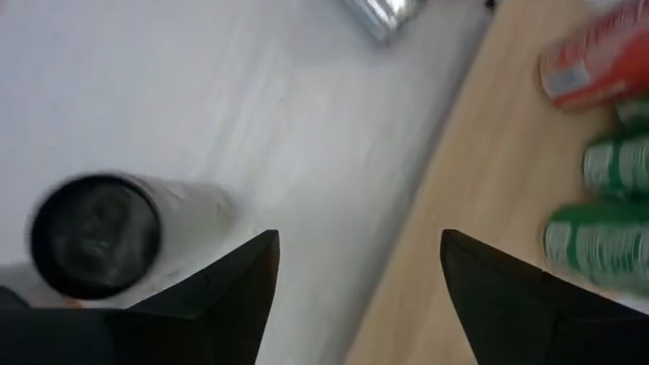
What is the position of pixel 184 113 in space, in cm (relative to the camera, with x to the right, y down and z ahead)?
(-12.3, -6.2, 28.0)

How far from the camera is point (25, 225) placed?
268 millimetres

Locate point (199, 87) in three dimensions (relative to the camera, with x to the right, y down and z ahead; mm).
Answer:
(-111, -85, 282)

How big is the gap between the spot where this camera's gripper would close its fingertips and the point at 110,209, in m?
0.11

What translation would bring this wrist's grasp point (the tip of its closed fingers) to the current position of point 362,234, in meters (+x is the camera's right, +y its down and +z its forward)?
(0.021, 0.025, 0.184)

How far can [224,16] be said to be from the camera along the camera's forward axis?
0.938ft

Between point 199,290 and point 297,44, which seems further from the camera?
point 297,44

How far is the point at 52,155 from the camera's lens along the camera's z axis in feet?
0.89

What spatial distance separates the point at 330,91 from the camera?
0.29 metres

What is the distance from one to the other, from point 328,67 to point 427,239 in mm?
173

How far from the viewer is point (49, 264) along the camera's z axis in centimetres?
13.5

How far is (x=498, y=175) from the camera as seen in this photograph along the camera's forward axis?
269mm

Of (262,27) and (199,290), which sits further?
(262,27)

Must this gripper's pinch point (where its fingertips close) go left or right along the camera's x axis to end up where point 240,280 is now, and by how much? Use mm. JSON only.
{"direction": "left", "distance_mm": 29}

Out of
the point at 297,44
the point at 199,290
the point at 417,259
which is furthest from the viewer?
the point at 297,44

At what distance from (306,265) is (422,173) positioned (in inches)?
5.24

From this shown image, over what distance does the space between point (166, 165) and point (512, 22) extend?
0.32 meters

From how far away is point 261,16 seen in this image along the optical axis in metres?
0.29

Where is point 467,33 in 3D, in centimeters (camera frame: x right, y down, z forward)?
(13.6, -14.7, 31.4)

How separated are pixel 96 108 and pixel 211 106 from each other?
9.5 cm

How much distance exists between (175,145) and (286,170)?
9.6 cm

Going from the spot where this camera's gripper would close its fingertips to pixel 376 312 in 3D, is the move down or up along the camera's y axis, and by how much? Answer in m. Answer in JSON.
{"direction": "down", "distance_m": 0.081}

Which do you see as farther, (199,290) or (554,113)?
(554,113)

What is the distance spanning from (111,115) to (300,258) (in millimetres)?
202

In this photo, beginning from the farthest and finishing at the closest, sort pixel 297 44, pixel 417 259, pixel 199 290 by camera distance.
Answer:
pixel 297 44, pixel 417 259, pixel 199 290

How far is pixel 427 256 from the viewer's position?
10.33 inches

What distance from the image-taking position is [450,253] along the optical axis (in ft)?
0.32
